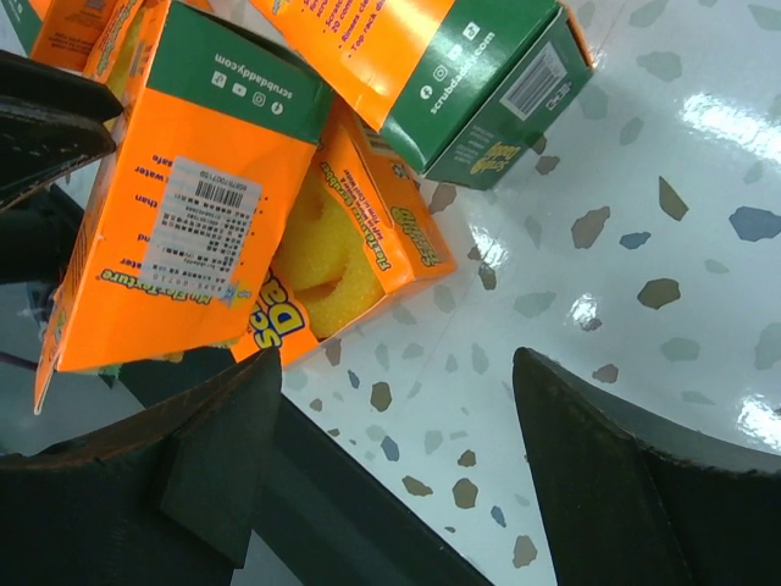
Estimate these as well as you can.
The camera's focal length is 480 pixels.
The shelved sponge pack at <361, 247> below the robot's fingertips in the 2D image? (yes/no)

No.

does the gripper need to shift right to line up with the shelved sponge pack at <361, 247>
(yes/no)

No.

